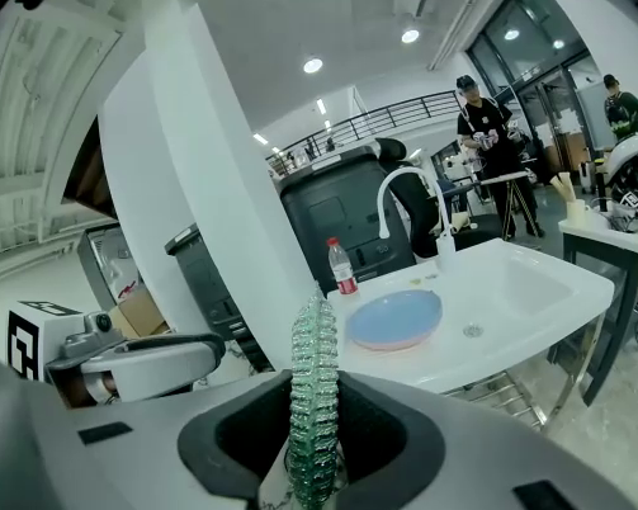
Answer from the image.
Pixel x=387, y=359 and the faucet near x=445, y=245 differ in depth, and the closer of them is pixel x=387, y=359.
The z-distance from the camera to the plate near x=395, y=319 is 0.494 metres.
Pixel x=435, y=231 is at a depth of 1.102 metres.
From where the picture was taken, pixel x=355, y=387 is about 0.068 metres away.
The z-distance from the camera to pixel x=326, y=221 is 0.908 metres.
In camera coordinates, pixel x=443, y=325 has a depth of 0.393 metres.
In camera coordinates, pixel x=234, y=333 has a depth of 0.994 metres.
